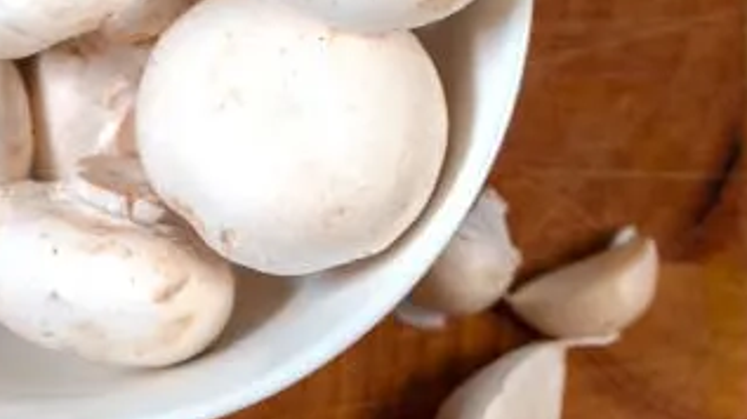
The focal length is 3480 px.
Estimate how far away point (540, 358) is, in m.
0.620
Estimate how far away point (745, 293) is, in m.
0.639
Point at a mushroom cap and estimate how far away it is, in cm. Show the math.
Location: (288, 132)
Edges: (142, 83), (434, 182)
Apparent span = √((434 - 142)² + (182 - 83)²) = 308 px
Physical span ≈ 4.8 cm
Depth = focal length · physical span / apparent span = 3480 · 4.8 / 308 = 54.2 cm
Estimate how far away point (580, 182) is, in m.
0.636
